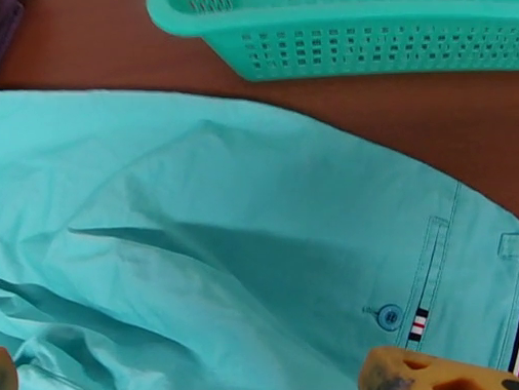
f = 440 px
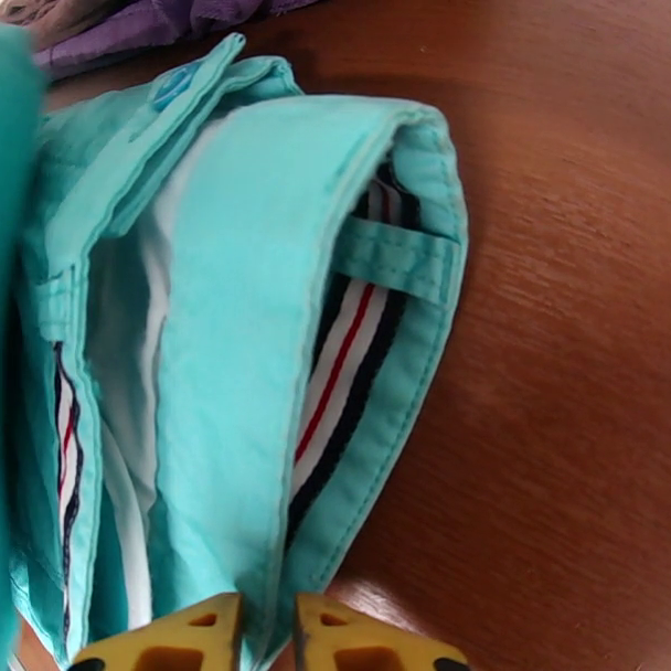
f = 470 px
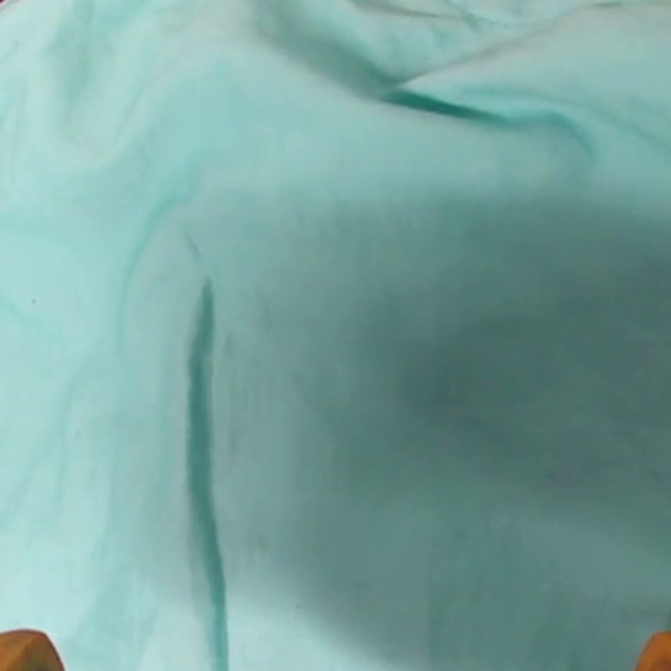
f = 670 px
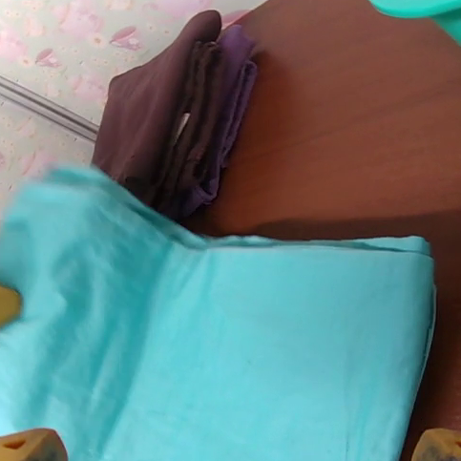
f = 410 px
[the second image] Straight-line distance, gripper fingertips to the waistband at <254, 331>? 57 mm.
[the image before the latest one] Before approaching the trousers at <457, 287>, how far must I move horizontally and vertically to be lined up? 14 mm right, then 39 mm up.
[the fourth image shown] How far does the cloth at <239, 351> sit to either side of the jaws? 8 mm left.
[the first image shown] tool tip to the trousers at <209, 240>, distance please 176 mm.
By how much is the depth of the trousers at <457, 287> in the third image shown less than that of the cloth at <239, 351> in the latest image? 102 mm.
